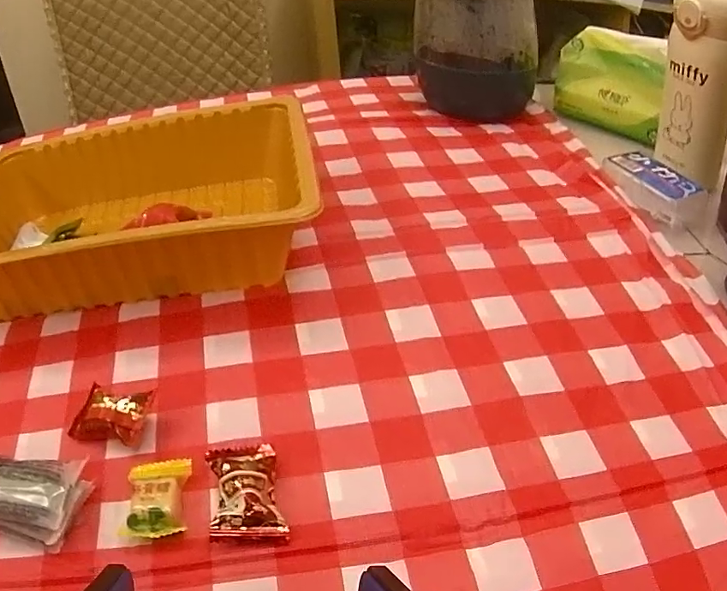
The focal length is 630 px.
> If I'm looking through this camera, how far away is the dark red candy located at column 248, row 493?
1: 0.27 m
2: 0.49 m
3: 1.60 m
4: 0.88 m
1
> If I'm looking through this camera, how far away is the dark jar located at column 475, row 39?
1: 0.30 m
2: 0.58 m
2
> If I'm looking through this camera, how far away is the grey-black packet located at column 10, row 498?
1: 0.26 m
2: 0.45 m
1
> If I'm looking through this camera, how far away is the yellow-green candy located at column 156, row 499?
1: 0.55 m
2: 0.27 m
2
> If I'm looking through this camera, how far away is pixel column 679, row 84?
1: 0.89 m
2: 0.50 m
2
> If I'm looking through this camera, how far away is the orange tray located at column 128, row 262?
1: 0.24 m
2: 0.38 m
2
